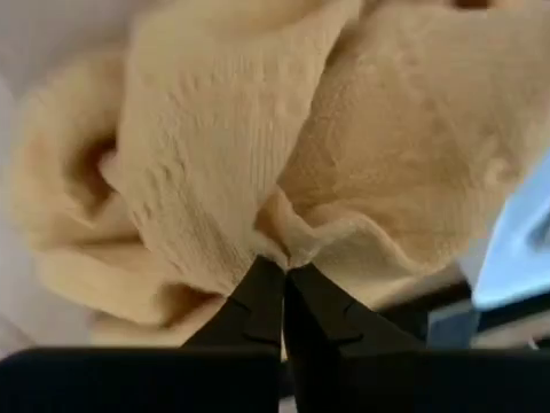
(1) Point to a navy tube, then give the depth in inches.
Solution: not in the image
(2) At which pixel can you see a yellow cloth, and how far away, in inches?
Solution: x=260, y=149, 4.5 in
